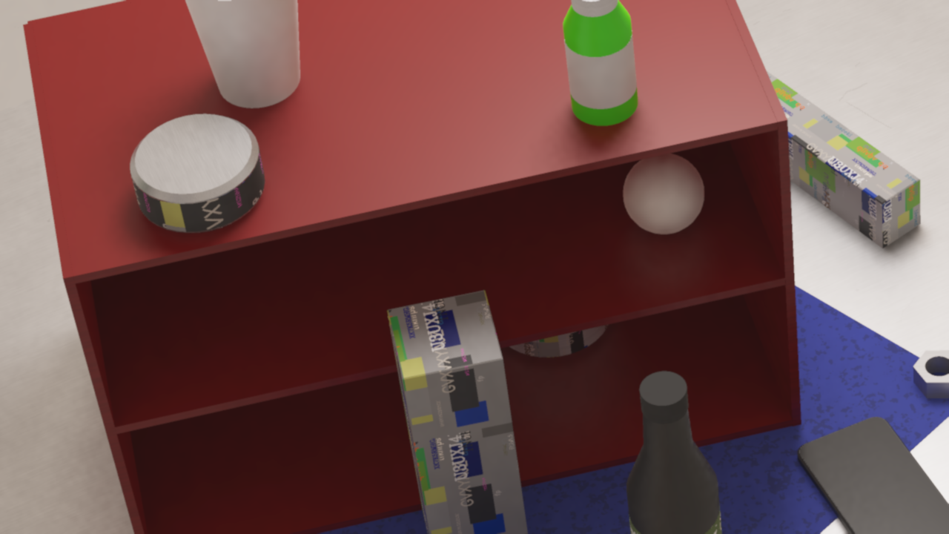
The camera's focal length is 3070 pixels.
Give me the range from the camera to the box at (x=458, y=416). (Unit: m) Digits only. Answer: 2.04
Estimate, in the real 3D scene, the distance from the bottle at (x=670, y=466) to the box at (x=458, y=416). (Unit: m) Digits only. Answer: 0.16
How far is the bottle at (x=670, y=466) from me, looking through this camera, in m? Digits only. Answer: 1.97
